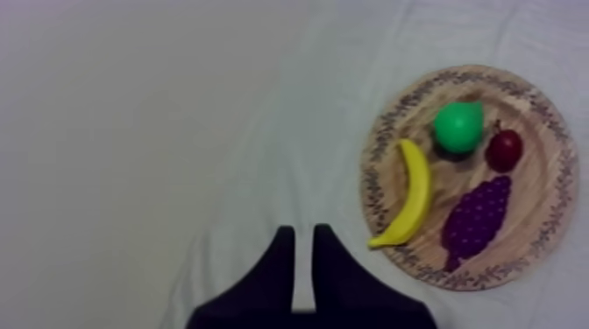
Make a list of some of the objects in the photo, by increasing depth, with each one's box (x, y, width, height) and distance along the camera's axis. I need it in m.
round wooden plate: [360, 66, 218, 224]; 0.366 m
purple grape bunch: [442, 176, 70, 96]; 0.366 m
red cherry: [485, 120, 38, 53]; 0.380 m
green toy fruit: [434, 101, 50, 53]; 0.399 m
yellow banana: [368, 139, 64, 109]; 0.418 m
white cloth: [162, 0, 427, 329]; 0.564 m

